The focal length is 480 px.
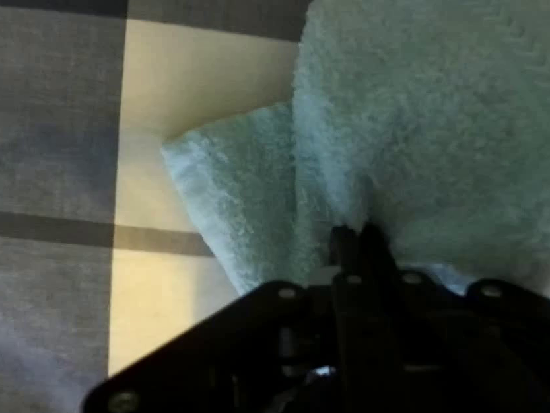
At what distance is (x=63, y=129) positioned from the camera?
173 mm

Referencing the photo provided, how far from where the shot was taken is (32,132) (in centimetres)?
17.3

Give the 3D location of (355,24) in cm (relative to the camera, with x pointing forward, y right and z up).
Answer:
(15.3, 2.5, 5.8)

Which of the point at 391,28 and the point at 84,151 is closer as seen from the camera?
the point at 391,28

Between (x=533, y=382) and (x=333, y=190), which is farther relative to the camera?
(x=333, y=190)

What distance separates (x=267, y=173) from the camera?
0.171 meters

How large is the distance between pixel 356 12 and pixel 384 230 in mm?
70

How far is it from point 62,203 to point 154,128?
0.044 metres

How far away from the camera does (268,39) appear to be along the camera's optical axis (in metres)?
0.169

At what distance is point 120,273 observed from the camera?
0.583 feet

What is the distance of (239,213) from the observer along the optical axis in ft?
0.558

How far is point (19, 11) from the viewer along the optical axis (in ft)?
0.556

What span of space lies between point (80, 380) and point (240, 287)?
0.072 meters

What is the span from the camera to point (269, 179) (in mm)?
171

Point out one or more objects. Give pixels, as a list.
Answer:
- small towel (459, 143)

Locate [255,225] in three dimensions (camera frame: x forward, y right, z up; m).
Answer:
(0.170, -0.007, -0.006)

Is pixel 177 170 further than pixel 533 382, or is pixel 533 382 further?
pixel 177 170

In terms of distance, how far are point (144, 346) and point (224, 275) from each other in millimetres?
41
